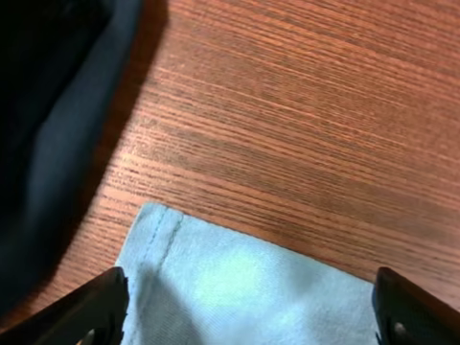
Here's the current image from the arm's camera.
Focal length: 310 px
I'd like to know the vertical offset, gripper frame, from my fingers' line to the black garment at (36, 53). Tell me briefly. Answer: 63 mm up relative to the gripper axis.
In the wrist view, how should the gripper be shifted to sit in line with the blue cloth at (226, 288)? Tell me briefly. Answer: Translate 9 mm left and 17 mm down.
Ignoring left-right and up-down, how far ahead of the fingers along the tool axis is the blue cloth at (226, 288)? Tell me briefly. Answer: Close to 14 mm.
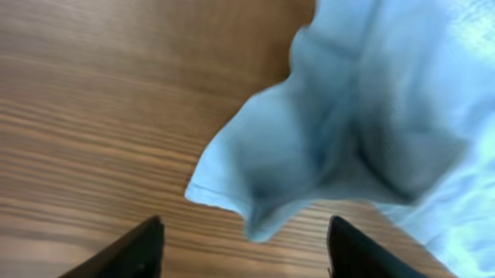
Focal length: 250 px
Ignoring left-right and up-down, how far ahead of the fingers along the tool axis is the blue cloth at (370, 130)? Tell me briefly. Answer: Close to 115 mm.
